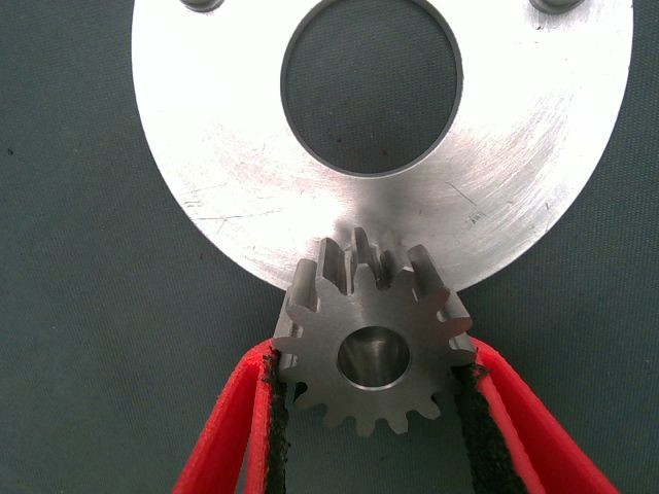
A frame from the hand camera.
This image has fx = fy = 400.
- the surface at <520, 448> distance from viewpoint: 6.6 cm
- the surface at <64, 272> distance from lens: 14.2 cm
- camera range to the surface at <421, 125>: 11.9 cm
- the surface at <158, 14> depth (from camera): 10.9 cm
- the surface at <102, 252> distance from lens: 13.8 cm
